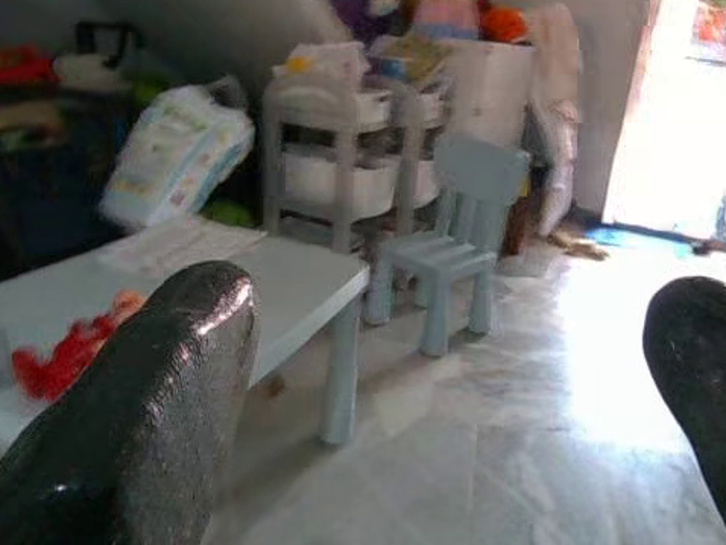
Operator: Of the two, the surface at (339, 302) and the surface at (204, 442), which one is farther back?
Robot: The surface at (339, 302)
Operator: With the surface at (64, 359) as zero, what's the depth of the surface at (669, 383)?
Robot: -0.750m
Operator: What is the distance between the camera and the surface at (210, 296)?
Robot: 0.091m
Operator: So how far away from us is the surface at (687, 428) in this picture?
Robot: 0.093m
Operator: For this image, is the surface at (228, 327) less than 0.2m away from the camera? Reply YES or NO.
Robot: YES
